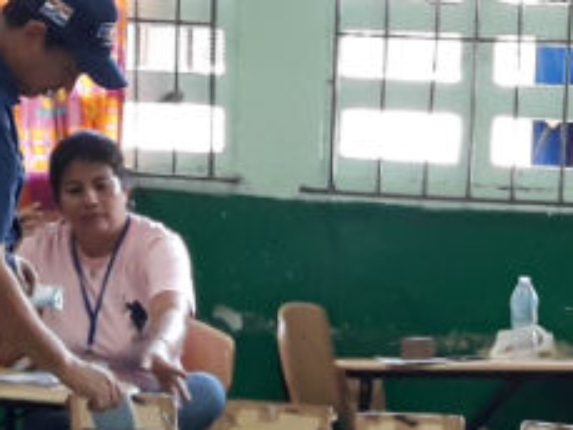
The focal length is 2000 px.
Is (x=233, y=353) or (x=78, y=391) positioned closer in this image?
(x=78, y=391)

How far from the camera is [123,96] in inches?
246

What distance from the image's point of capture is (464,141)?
6005 millimetres

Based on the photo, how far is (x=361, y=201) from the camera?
19.9 feet

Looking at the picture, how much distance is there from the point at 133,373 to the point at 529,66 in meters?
1.58

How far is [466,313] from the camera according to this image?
19.6 ft

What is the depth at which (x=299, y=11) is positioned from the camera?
20.1ft

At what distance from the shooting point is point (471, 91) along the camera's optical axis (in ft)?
19.7

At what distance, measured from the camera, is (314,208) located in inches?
241

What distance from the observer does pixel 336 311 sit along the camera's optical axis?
240 inches

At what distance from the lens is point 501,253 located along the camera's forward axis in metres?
5.94

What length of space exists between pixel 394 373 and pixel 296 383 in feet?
0.94

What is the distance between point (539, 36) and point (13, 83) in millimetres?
2276

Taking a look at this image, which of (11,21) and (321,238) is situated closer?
(11,21)

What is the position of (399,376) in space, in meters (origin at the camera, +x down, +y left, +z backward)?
(0.44, -0.31, -5.47)

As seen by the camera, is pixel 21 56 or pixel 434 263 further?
pixel 434 263

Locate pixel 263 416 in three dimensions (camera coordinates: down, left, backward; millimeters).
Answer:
(419, 47, -4160)

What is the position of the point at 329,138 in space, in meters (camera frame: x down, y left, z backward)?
(-0.23, -0.13, -6.12)

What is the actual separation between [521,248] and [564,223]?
5.9 inches

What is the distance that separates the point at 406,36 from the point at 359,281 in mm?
753

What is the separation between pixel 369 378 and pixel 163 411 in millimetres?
1483
